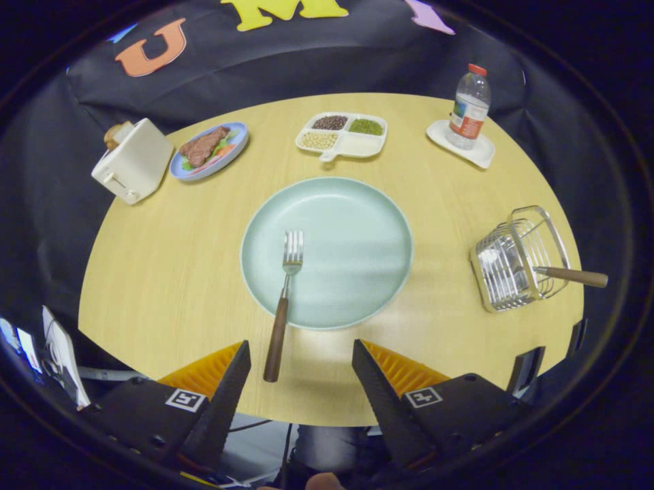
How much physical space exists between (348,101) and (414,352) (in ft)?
2.064

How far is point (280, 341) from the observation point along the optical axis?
178mm

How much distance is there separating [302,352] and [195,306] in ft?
0.529

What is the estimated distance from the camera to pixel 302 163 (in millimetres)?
351

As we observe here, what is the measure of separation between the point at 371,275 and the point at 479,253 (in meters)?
0.141

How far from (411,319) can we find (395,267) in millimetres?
72

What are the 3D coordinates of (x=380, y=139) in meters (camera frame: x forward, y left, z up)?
(0.341, -0.099, 0.214)

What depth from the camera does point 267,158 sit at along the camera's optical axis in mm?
371

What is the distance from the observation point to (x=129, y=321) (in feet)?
0.772

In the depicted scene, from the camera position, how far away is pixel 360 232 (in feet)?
0.887

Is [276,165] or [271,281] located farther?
[276,165]

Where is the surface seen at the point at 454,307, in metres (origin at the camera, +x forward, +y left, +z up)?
(0.219, -0.154, -0.083)

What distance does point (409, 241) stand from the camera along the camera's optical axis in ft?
0.772

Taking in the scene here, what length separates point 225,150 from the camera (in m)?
0.387

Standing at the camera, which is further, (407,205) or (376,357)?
(407,205)

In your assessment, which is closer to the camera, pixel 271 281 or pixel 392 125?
pixel 271 281

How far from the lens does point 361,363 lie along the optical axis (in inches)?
4.76
